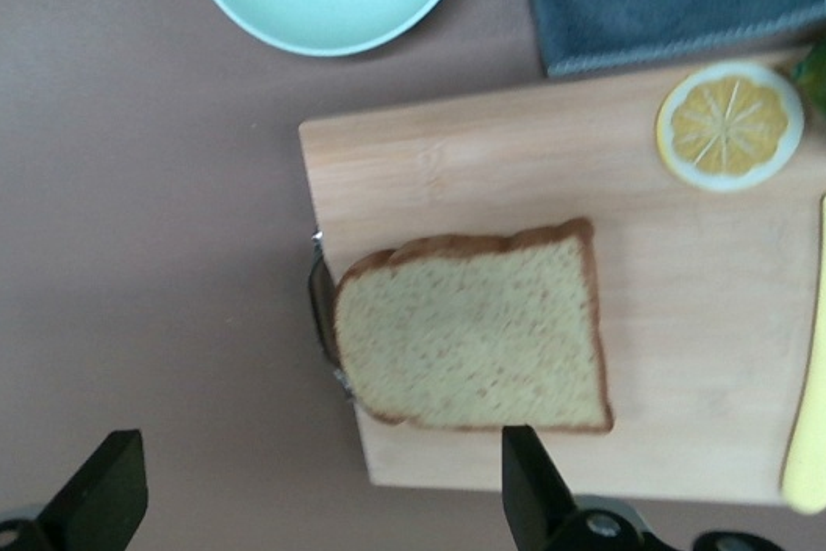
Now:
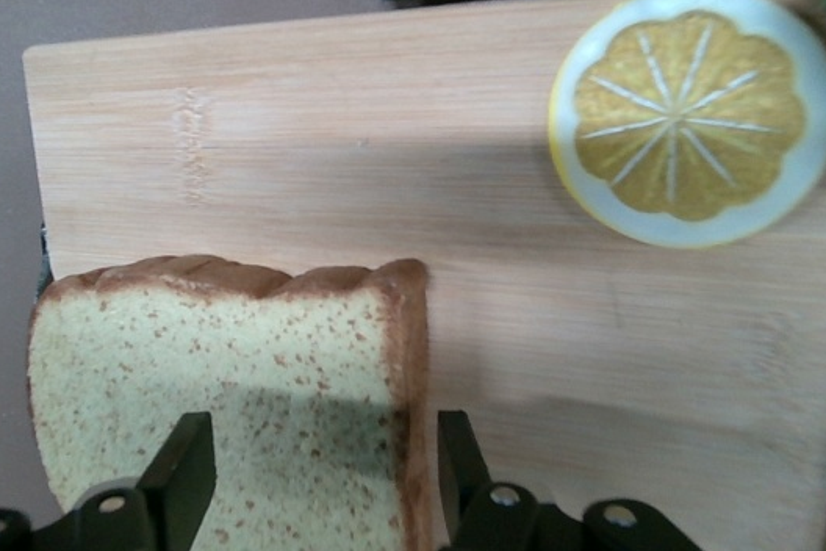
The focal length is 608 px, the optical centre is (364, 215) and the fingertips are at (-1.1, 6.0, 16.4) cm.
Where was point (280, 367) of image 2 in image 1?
[518, 289]
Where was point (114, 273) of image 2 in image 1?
[401, 253]
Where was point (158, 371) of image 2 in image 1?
[435, 306]
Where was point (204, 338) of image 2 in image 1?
[466, 282]
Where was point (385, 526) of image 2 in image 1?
[586, 363]
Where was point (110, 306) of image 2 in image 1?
[398, 274]
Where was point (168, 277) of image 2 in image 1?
[440, 251]
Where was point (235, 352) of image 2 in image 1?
[488, 286]
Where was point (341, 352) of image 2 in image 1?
[556, 274]
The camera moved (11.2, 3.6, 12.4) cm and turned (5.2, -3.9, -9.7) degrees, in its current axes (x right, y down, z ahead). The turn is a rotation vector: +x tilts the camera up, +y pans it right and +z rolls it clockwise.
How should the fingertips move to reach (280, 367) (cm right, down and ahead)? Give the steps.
Match in image 1: (518, 289)
Lens distortion: small
With the camera's turn undone = (518, 289) rotated by (-5.2, 3.9, 9.7) degrees = (546, 377)
Disparity in x = 546 - 280 = 266 px
Pixels from centre = 546 - 364 = 182 px
Depth = (focal length × move right - pixels from centre × move ahead) / disparity = (608 × 11.2 - 182 × 12.4) / 266 = (6809.6 - 2256.8) / 266 = 4552.8 / 266 = 17.1 cm
Right of the camera = (x - centre x) × depth / focal length = (280 - 364) × 17.1 / 608 = -2.4 cm
Down from the camera = (y - centre y) × depth / focal length = (367 - 215) × 17.1 / 608 = 4.3 cm
From the fingertips = (right, down, depth) - fingertips = (-2.4, 4.3, 17.1) - (-1.1, 6.0, 16.4) = (-1.3, -1.7, 0.7) cm
Between the fingers? maybe
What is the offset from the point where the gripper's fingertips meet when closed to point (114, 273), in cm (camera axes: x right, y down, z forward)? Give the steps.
Match in image 1: (401, 253)
Lens distortion: small
With the camera's turn undone = (401, 253) rotated by (-5.2, 3.9, 9.7) degrees = (431, 318)
Disparity in x = 431 - 114 = 317 px
Pixels from centre = 431 - 364 = 67 px
Depth = (focal length × move right - pixels from centre × move ahead) / disparity = (608 × 11.2 - 67 × 12.4) / 317 = (6809.6 - 830.8) / 317 = 5978.8 / 317 = 18.9 cm
Right of the camera = (x - centre x) × depth / focal length = (114 - 364) × 18.9 / 608 = -7.8 cm
Down from the camera = (y - centre y) × depth / focal length = (273 - 215) × 18.9 / 608 = 1.8 cm
From the fingertips = (right, down, depth) - fingertips = (-7.8, 1.8, 18.9) - (-1.1, 6.0, 16.4) = (-6.7, -4.2, 2.5) cm
Between the fingers? no
